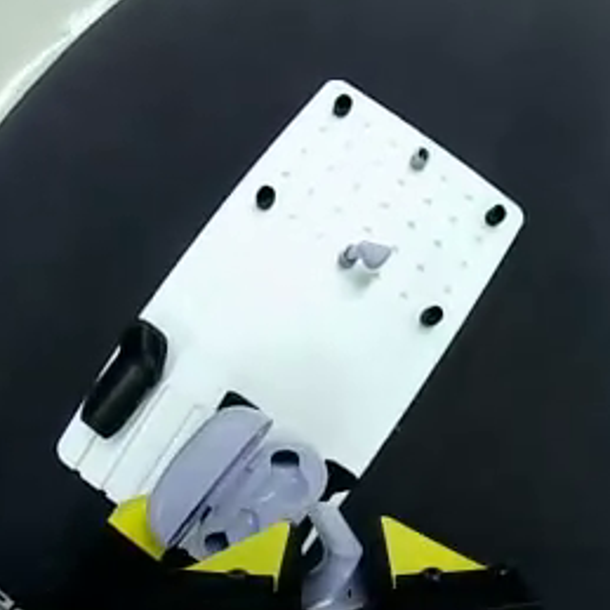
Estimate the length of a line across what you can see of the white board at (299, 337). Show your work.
Real span ≈ 15.7 cm
Endpoints: (182, 257), (403, 409)
Span in pixels = sqrt((403 - 182)^2 + (409 - 257)^2) = 268 px
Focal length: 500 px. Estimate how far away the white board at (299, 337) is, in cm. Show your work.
Depth = focal length * real span / span in pixels = 500 * 15.7 / 268 = 29.3 cm
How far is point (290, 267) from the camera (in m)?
0.28
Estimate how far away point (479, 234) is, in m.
0.30
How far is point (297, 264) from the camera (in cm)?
28.5
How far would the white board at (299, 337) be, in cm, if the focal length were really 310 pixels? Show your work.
Depth = focal length * real span / span in pixels = 310 * 15.7 / 268 = 18.2 cm
